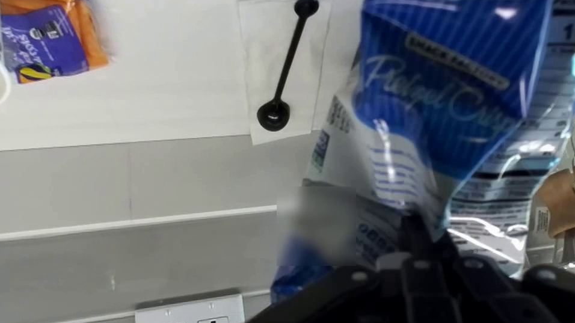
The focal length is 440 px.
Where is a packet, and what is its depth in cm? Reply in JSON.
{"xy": [442, 141], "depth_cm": 13.2}
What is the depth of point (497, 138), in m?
0.125
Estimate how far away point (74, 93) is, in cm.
43.8
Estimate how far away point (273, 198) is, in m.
0.568
